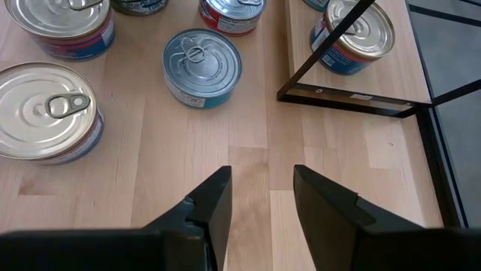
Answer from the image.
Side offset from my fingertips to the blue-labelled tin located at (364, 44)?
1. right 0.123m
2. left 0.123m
1. right 0.123m

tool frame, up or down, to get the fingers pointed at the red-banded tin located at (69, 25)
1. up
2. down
1. up

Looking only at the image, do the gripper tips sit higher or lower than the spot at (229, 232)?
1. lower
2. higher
2. higher

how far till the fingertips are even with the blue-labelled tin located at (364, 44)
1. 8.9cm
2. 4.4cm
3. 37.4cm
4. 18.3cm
4. 18.3cm

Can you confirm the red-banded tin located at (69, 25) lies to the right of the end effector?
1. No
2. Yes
1. No

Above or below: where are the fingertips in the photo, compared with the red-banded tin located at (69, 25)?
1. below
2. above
1. below

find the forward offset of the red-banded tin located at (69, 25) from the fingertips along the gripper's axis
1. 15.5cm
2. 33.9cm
1. 15.5cm

